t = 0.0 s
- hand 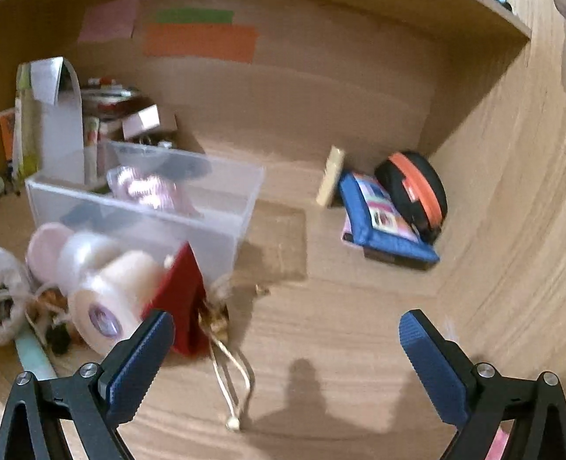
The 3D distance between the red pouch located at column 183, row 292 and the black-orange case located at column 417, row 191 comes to 0.294 m.
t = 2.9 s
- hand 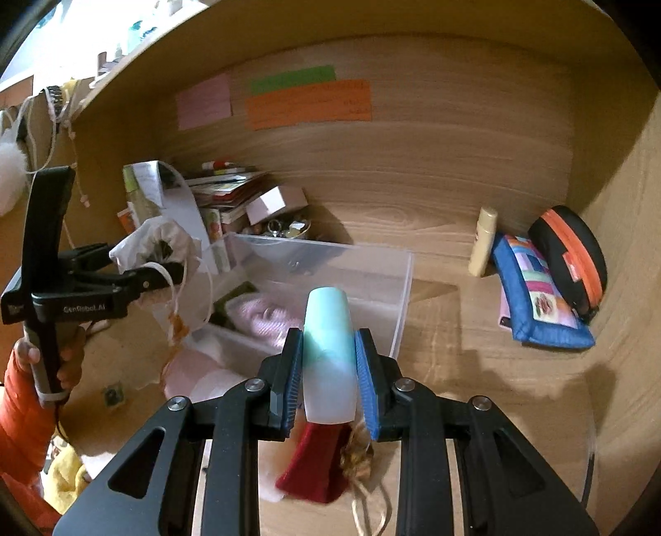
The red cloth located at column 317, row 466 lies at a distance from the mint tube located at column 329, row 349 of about 0.090 m.
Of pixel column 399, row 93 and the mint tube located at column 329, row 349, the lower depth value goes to the mint tube located at column 329, row 349.
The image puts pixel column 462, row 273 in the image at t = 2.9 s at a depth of 0.347 m.
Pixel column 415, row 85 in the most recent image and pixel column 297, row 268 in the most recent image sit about 0.304 m from each other.
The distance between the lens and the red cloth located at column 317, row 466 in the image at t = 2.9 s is 0.126 m.
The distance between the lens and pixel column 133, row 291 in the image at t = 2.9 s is 0.137 m.
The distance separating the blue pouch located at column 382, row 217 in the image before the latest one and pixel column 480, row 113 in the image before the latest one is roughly 0.202 m.
